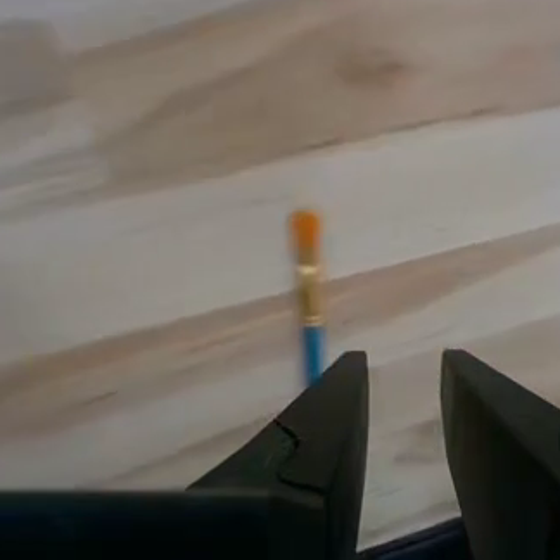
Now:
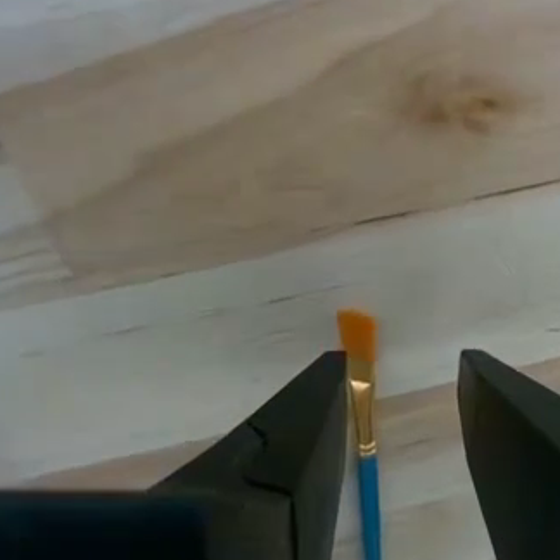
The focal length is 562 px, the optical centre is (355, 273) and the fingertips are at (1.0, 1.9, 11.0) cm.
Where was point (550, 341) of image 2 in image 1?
[439, 238]
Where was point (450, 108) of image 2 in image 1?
[369, 68]
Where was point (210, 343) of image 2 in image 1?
[203, 235]
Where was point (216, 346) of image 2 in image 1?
[208, 240]
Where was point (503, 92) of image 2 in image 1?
[402, 59]
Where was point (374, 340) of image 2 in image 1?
[319, 234]
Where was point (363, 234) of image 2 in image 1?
[314, 155]
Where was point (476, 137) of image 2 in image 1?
[385, 89]
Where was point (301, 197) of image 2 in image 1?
[272, 128]
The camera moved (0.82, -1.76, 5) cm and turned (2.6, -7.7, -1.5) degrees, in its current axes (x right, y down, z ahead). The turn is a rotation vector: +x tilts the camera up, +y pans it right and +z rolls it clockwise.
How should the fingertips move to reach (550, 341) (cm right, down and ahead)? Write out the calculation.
Match in image 1: (439, 238)
Lens distortion: small
With the camera's turn undone = (439, 238) rotated by (-2.6, 7.7, 1.5) degrees = (519, 266)
Disparity in y = 266 − 341 = -75 px
Pixels from centre = 266 − 273 = -7 px
Depth = (focal length × move down − pixels from centre × move ahead) / disparity = (562 × (-1.76) − (-7) × 5) / (-75) = (-989.12 − (-35)) / (-75) = -954.12 / (-75) = 12.7 cm
Right of the camera = (x − centre x) × depth / focal length = (550 − 355) × 12.7 / 562 = 4.4 cm
Down from the camera = (y − centre y) × depth / focal length = (341 − 273) × 12.7 / 562 = 1.5 cm
Offset = (right, down, depth) − fingertips = (4.4, 1.5, 12.7) − (1.0, 1.9, 11.0) = (3.4, -0.4, 1.7) cm
Would closing now pinch that exact spot? no
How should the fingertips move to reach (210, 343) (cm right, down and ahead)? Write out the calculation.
Match in image 1: (203, 235)
Lens distortion: small
With the camera's turn undone = (203, 235) rotated by (-2.6, 7.7, 1.5) degrees = (283, 258)
Disparity in y = 258 − 343 = -85 px
Pixels from centre = 258 − 273 = -15 px
Depth = (focal length × move down − pixels from centre × move ahead) / disparity = (562 × (-1.76) − (-15) × 5) / (-85) = (-989.12 − (-75)) / (-85) = -914.12 / (-85) = 10.8 cm
Right of the camera = (x − centre x) × depth / focal length = (210 − 355) × 10.8 / 562 = -2.8 cm
Down from the camera = (y − centre y) × depth / focal length = (343 − 273) × 10.8 / 562 = 1.3 cm
Offset = (right, down, depth) − fingertips = (-2.8, 1.3, 10.8) − (1.0, 1.9, 11.0) = (-3.8, -0.6, -0.2) cm
Would closing now pinch that exact spot? maybe
